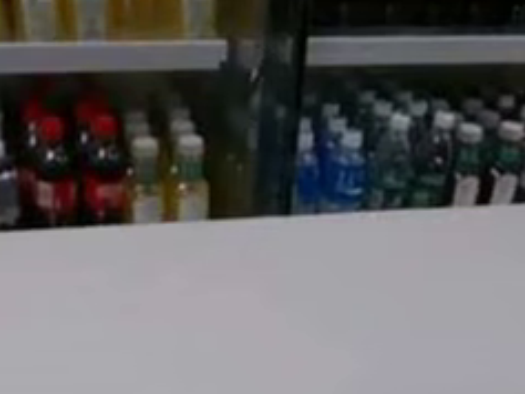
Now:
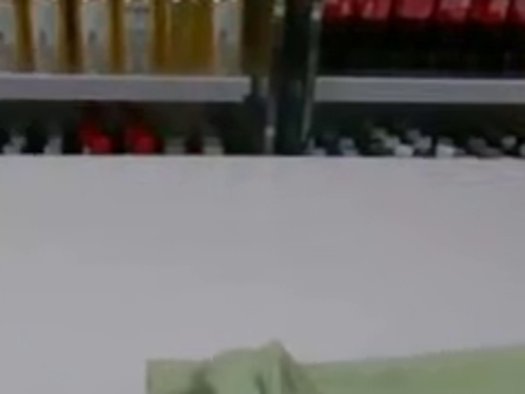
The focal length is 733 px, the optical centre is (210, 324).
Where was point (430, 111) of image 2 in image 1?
[424, 71]
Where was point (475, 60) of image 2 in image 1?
[480, 13]
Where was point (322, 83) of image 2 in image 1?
[311, 44]
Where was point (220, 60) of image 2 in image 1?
[190, 20]
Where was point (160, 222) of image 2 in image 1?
[223, 385]
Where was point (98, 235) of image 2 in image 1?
out of view
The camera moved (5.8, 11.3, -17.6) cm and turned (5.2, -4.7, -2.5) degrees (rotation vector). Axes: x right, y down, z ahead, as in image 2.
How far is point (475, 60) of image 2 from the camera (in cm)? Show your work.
In image 1: (480, 13)
Lens distortion: small
With the camera's turn undone = (480, 13) rotated by (-5.2, 4.7, 2.5) degrees = (552, 93)
Disparity in x = 552 − 475 = 77 px
Pixels from centre = 552 − 210 = 342 px
Depth = (focal length × move right − pixels from centre × move ahead) ÷ disparity = (733 × 5.8 − 342 × (-17.6)) ÷ 77 = (4251.4 − (-6019.2)) ÷ 77 = 10270.6 ÷ 77 = 133.4 cm
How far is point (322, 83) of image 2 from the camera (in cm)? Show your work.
In image 1: (311, 44)
Lens distortion: small
With the camera's turn undone = (311, 44) rotated by (-5.2, 4.7, 2.5) degrees = (380, 120)
Disparity in x = 380 − 322 = 58 px
Pixels from centre = 380 − 210 = 170 px
Depth = (focal length × move right − pixels from centre × move ahead) ÷ disparity = (733 × 5.8 − 170 × (-17.6)) ÷ 58 = (4251.4 − (-2992)) ÷ 58 = 7243.4 ÷ 58 = 124.9 cm
